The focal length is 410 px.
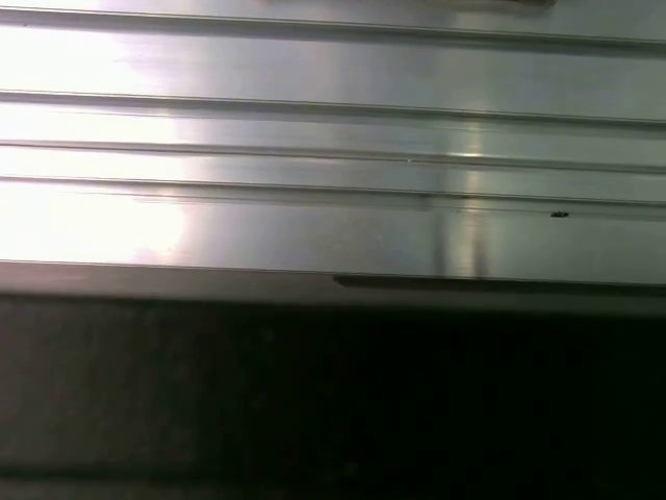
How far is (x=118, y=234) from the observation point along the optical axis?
0.658 ft

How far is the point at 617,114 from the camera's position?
0.663 ft

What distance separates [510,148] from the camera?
20.3 cm

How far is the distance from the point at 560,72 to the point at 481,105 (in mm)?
43

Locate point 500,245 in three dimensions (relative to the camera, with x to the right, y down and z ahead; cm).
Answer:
(8.4, -0.4, 20.5)

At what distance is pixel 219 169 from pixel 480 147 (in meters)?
0.128

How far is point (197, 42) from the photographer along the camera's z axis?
0.195 metres

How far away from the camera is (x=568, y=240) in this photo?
0.206 metres

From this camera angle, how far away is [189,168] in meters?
0.200

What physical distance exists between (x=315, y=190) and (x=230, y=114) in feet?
0.179

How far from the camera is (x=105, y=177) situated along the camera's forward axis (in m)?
0.198

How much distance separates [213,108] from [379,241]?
102 millimetres

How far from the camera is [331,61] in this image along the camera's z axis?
197mm

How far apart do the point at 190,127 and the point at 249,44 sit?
4.8cm

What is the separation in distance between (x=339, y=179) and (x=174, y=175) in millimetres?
80

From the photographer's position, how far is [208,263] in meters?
0.203

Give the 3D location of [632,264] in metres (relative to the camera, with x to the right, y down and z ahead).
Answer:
(0.153, 0.005, 0.208)

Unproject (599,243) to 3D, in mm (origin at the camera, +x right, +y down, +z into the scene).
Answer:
(136, -6, 207)
